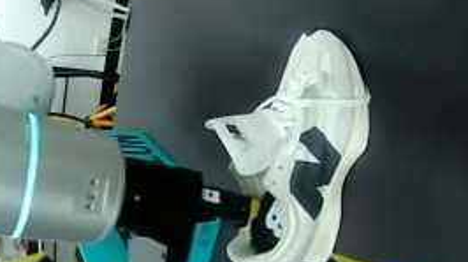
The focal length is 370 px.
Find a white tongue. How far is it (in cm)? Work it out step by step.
Position in the image: (250, 136)
Endpoints: (234, 116), (269, 167)
Span in pixels = sqrt((269 - 234)**2 + (167 - 116)**2) = 62 px
Actual span ~ 6.1 cm
Depth = focal length * actual span / span in pixels = 370 * 6.1 / 62 = 36.4 cm
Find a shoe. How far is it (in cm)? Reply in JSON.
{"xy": [305, 136], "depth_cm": 37.1}
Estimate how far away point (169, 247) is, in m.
0.316
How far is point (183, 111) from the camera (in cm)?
76.3
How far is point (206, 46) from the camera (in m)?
0.696
